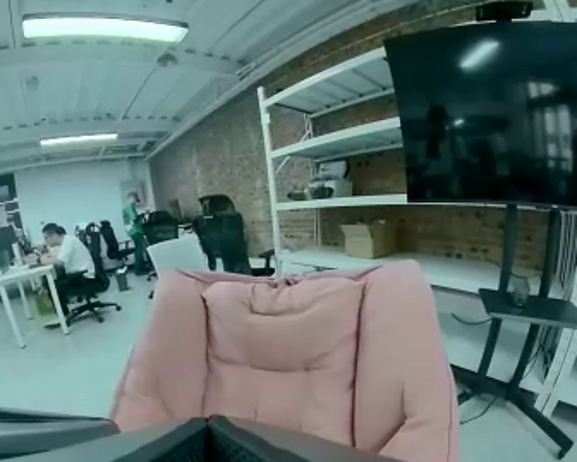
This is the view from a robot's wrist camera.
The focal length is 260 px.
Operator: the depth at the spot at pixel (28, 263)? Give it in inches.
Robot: Roughly 69.0 in.
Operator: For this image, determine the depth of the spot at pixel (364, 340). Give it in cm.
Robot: I'd say 53.0 cm.
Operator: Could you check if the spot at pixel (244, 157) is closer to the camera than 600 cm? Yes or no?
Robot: Yes
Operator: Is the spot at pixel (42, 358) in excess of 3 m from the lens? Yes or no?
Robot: No
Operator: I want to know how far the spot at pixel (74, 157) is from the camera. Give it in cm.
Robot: It's about 398.3 cm away.
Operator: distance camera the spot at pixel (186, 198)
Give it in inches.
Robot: 172.8 in.
